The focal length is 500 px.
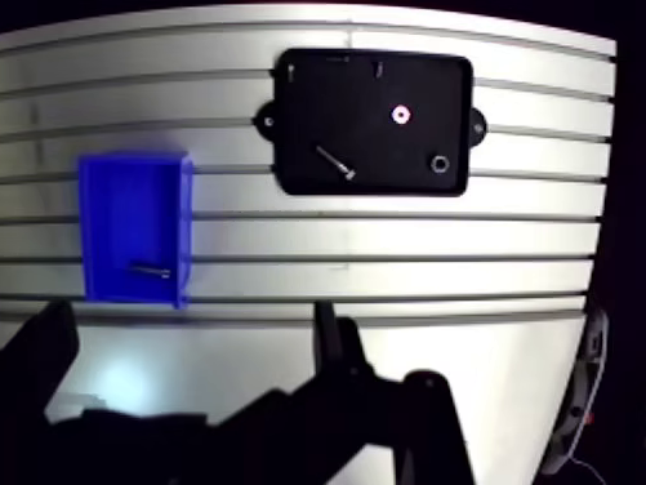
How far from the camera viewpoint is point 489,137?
1.687 feet

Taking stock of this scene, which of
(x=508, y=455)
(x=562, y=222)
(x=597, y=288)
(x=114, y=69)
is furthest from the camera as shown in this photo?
(x=597, y=288)

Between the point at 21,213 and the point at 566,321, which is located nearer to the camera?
the point at 21,213

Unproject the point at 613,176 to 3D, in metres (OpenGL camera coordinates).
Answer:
(0.992, 0.229, -1.463)

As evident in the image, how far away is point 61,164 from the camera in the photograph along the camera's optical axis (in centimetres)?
48.7

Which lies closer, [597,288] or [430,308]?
[430,308]

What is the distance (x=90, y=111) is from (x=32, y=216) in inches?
5.77

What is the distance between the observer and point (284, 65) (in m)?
0.468

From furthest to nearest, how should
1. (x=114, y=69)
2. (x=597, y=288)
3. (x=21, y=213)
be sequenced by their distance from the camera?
(x=597, y=288)
(x=21, y=213)
(x=114, y=69)

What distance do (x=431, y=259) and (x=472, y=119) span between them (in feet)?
0.542

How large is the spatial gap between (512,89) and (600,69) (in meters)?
0.126

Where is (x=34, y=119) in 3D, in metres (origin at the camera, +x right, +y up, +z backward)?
(-0.317, 0.140, -0.469)

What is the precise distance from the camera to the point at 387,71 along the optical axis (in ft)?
1.581

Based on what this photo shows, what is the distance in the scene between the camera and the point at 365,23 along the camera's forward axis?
0.472 metres

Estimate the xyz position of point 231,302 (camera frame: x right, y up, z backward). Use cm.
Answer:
(-10.4, -6.8, -55.5)

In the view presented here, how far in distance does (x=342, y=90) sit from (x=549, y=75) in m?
0.240

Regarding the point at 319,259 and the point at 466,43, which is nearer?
the point at 466,43

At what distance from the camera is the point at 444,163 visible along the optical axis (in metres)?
0.509

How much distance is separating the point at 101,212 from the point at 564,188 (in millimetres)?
521

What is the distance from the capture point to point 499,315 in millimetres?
584

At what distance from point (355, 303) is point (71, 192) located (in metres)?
0.347

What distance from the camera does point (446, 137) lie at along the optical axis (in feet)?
1.663

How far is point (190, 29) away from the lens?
1.514 feet
